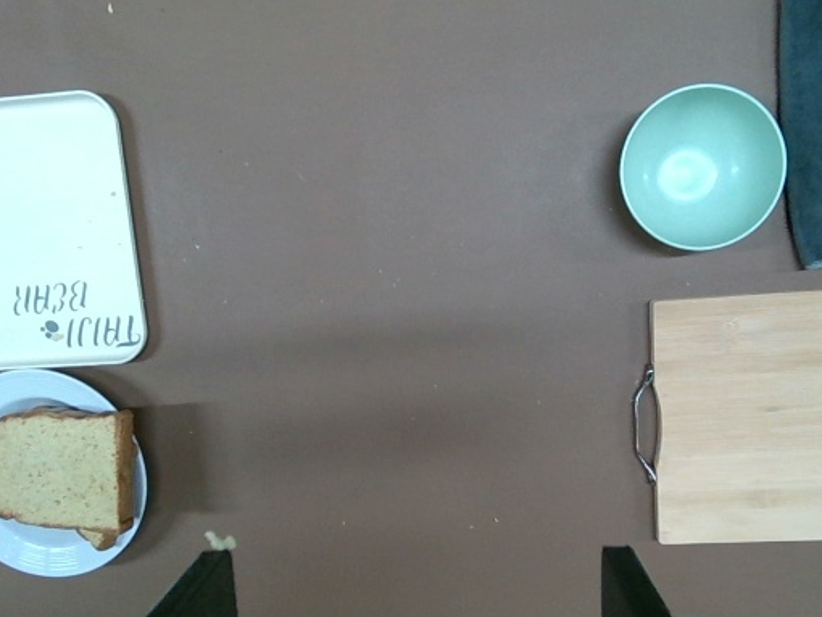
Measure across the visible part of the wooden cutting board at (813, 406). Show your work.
Physical size ~ 23.4 cm
Edge pixels: (811, 291), (817, 538)
Size in pixels = sqrt((817 - 811)**2 + (538 - 291)**2) = 247 px
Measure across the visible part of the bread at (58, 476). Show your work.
Physical size ~ 11.4 cm
Edge pixels: (57, 528), (61, 410)
Size in pixels = sqrt((61 - 57)**2 + (528 - 410)**2) = 118 px
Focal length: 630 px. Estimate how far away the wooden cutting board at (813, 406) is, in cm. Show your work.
Distance = focal length * physical size / size in pixels = 630 * 23.4 / 247 = 59.7 cm
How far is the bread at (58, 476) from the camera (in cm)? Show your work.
Distance = focal length * physical size / size in pixels = 630 * 11.4 / 118 = 60.9 cm
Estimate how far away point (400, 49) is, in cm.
56.5
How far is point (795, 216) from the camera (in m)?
0.55
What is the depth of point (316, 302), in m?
0.61
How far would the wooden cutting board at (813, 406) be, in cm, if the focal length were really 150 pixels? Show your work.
Distance = focal length * physical size / size in pixels = 150 * 23.4 / 247 = 14.2 cm
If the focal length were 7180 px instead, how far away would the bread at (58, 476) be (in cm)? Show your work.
Distance = focal length * physical size / size in pixels = 7180 * 11.4 / 118 = 693.7 cm
